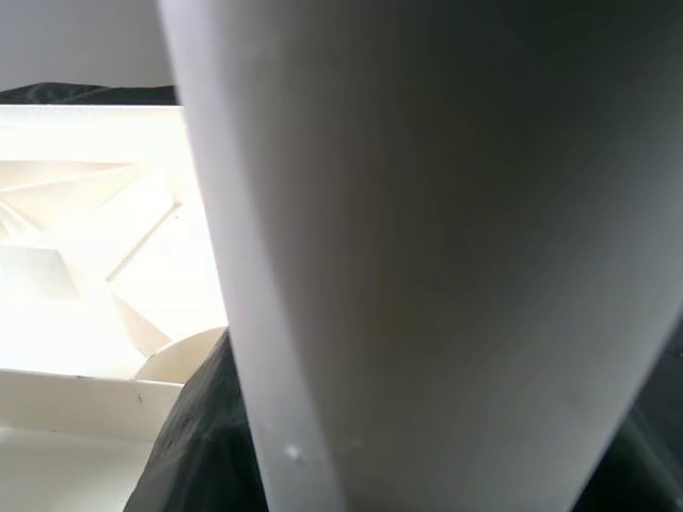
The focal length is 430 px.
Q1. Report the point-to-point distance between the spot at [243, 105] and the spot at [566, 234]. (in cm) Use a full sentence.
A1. The direct distance between the spot at [243, 105] and the spot at [566, 234] works out to 4.0 centimetres.

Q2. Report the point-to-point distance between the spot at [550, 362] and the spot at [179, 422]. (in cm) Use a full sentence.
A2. The direct distance between the spot at [550, 362] and the spot at [179, 422] works out to 5.3 centimetres.

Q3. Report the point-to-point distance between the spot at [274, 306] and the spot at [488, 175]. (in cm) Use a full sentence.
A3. The direct distance between the spot at [274, 306] and the spot at [488, 175] works out to 3.3 centimetres.

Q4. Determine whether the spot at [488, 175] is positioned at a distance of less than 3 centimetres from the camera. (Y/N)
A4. N

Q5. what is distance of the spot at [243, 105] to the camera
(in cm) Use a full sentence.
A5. As far as I can tell, the spot at [243, 105] is 4.6 centimetres from the camera.

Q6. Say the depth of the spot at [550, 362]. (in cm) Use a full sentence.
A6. From where the picture was taken, the spot at [550, 362] is about 5.6 centimetres away.

